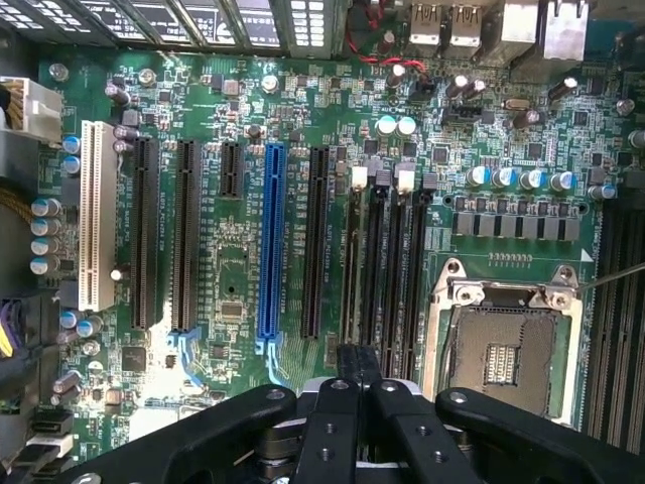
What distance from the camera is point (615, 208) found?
189 mm

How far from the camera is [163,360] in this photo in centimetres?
19.5

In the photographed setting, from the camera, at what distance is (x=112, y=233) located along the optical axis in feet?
0.609

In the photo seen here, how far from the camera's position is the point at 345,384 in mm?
116

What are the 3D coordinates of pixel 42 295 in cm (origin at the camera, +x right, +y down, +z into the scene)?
(-12.8, 2.3, 18.0)

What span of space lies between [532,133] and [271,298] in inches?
5.82

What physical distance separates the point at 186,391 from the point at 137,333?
0.038 m

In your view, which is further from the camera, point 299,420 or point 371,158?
point 371,158

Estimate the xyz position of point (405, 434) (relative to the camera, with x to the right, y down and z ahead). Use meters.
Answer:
(0.018, 0.040, 0.085)

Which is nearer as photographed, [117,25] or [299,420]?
[299,420]

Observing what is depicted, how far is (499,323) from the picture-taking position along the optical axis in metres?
0.194

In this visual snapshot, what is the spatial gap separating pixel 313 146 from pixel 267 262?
0.188ft

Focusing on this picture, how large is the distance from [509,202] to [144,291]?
0.585 feet

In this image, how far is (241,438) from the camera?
0.305 feet

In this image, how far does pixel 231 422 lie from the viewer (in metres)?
0.091

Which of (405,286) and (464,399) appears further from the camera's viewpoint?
(405,286)

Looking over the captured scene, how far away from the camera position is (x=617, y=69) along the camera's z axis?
0.188 metres

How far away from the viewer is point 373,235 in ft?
0.618

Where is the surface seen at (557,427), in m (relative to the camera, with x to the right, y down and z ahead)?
(0.053, 0.041, 0.089)

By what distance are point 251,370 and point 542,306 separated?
147 mm

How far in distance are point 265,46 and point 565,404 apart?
0.227m
